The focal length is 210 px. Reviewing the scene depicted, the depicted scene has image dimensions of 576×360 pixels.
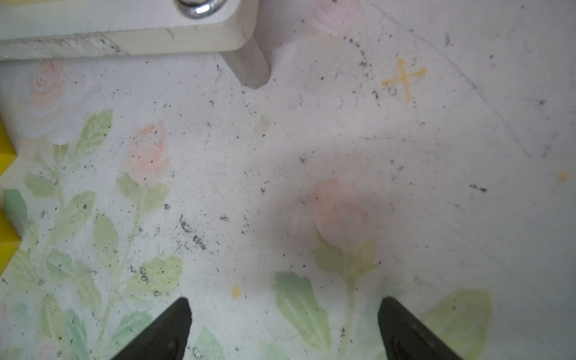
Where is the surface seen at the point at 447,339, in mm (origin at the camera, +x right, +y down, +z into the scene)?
(89, 84, 114)

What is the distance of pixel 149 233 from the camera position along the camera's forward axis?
0.538 ft

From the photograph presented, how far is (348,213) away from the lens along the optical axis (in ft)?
0.438

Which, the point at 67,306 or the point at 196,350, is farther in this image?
the point at 67,306

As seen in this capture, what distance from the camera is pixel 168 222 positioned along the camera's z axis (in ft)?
0.529

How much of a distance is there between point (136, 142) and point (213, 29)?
0.130 metres

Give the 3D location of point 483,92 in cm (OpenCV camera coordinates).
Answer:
(11.4, -4.7, 12.5)

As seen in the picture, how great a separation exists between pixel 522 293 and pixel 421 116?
104 mm

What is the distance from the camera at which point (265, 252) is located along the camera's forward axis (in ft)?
0.466

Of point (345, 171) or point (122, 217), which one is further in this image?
point (122, 217)

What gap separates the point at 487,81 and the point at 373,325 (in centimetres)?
15.0

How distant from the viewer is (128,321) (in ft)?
0.523

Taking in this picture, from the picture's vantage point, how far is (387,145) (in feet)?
0.437

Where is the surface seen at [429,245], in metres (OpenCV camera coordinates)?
(0.083, 0.036, 0.122)

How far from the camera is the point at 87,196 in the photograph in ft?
0.598

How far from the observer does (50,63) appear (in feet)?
0.693

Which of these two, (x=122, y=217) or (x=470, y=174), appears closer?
(x=470, y=174)

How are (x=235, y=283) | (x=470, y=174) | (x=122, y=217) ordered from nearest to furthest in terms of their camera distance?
(x=470, y=174) → (x=235, y=283) → (x=122, y=217)

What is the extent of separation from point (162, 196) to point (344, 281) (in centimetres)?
14.9

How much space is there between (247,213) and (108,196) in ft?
0.423

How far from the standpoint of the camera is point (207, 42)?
102 millimetres

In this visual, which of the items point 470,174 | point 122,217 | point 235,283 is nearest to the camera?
point 470,174

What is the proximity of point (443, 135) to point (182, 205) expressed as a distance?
18.4 centimetres
